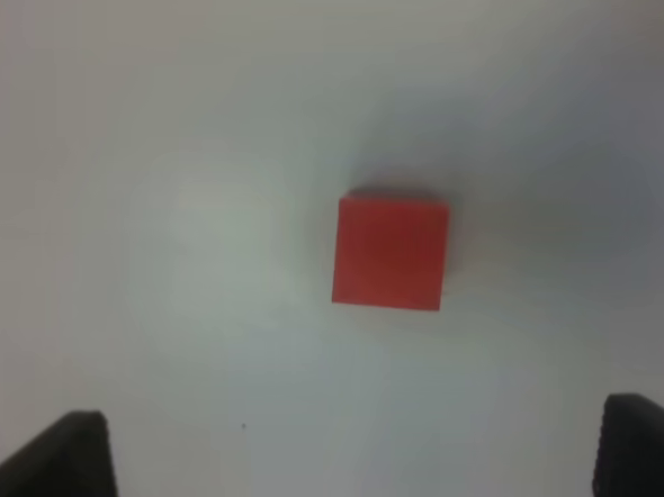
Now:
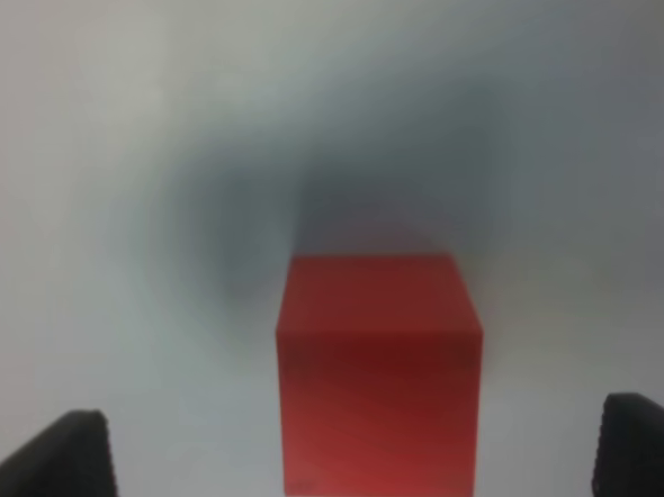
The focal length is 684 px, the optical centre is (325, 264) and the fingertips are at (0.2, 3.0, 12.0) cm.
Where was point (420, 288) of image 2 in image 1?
[414, 201]
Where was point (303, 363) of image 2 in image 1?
[351, 219]
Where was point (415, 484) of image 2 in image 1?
[405, 298]
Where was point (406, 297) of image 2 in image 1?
[406, 202]
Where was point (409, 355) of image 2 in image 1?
[404, 220]
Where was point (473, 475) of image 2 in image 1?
[439, 294]
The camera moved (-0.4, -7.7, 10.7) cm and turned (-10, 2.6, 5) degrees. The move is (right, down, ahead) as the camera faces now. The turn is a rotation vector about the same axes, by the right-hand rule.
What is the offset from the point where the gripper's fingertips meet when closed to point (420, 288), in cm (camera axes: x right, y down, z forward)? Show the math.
Match in image 1: (414, 201)
Lens distortion: small
With the camera's turn undone = (414, 201) rotated by (10, -2.6, -5) degrees = (374, 72)
Disparity in y = 72 − 288 = -216 px
Pixels from centre = 72 − 264 = -192 px
Depth = (focal length × move down − pixels from centre × move ahead) ÷ disparity = (684 × (-7.7) − (-192) × 10.7) ÷ (-216) = (-5266.8 − (-2054.4)) ÷ (-216) = -3212.4 ÷ (-216) = 14.9 cm
Right of the camera = (x − centre x) × depth ÷ focal length = (420 − 325) × 14.9 ÷ 684 = 2.1 cm
Down from the camera = (y − centre y) × depth ÷ focal length = (288 − 264) × 14.9 ÷ 684 = 0.5 cm
From the fingertips = (right, down, depth) − fingertips = (2.1, 0.5, 14.9) − (0.2, 3.0, 12.0) = (1.9, -2.5, 2.9) cm
Between the fingers? no
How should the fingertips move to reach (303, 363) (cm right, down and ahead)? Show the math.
Match in image 1: (351, 219)
Lens distortion: small
With the camera's turn undone = (351, 219) rotated by (10, -2.6, -5) degrees = (311, 96)
Disparity in y = 96 − 363 = -267 px
Pixels from centre = 96 − 264 = -168 px
Depth = (focal length × move down − pixels from centre × move ahead) ÷ disparity = (684 × (-7.7) − (-168) × 10.7) ÷ (-267) = (-5266.8 − (-1797.6)) ÷ (-267) = -3469.2 ÷ (-267) = 13.0 cm
Right of the camera = (x − centre x) × depth ÷ focal length = (303 − 325) × 13.0 ÷ 684 = -0.4 cm
Down from the camera = (y − centre y) × depth ÷ focal length = (363 − 264) × 13.0 ÷ 684 = 1.9 cm
From the fingertips = (right, down, depth) − fingertips = (-0.4, 1.9, 13.0) − (0.2, 3.0, 12.0) = (-0.6, -1.1, 1.0) cm
Between the fingers? maybe
